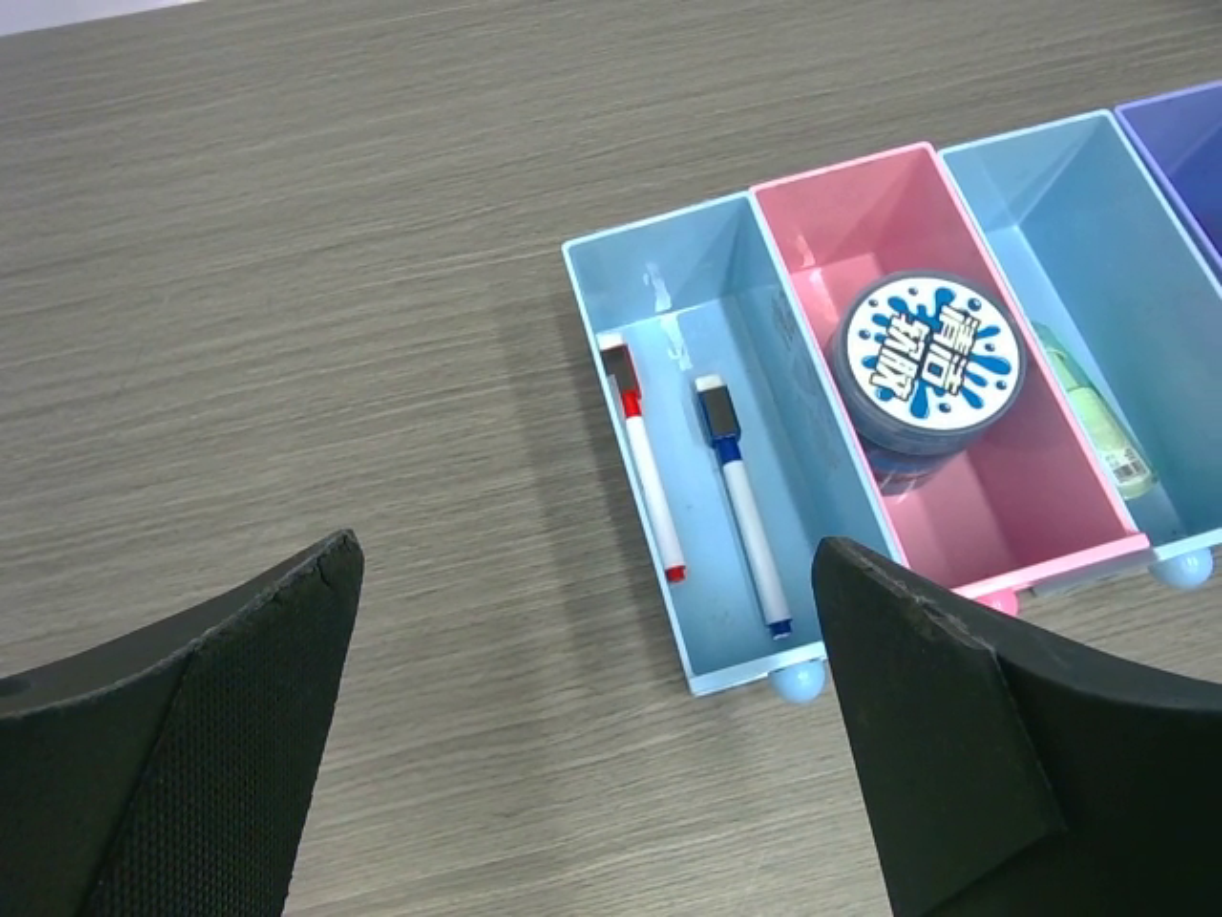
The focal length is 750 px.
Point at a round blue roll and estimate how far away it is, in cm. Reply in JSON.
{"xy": [932, 360], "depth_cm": 25.4}
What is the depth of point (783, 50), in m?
0.400
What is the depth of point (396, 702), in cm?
29.2
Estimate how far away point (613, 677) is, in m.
0.294
